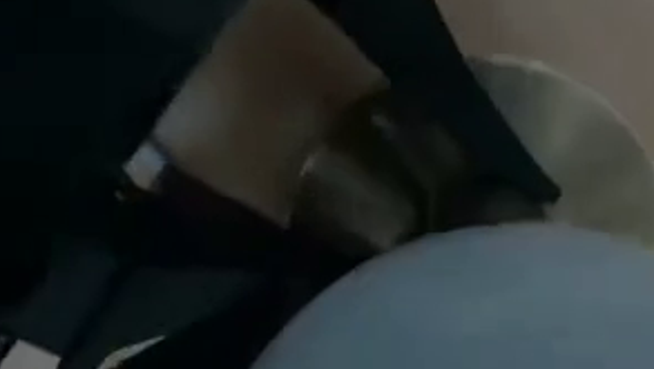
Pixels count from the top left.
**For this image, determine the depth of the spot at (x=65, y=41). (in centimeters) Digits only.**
6.8

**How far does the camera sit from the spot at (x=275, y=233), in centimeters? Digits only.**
16.6

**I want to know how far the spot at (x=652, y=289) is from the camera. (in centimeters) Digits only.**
6.5

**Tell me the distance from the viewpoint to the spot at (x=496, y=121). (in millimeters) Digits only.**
153

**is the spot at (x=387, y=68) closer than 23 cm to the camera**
Yes.

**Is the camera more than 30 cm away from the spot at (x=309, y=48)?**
No.

